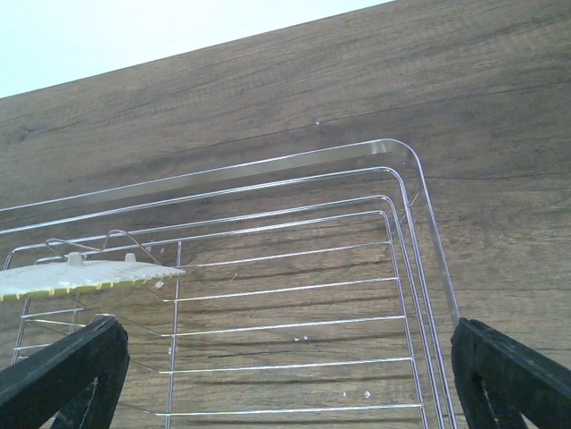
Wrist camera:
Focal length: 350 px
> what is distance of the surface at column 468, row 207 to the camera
12.2 in
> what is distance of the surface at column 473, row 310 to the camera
10.9 in
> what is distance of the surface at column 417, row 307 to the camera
11.2 in
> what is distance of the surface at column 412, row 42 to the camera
15.8 in
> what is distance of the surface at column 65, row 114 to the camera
19.5 in
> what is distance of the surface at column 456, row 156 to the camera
13.1 in
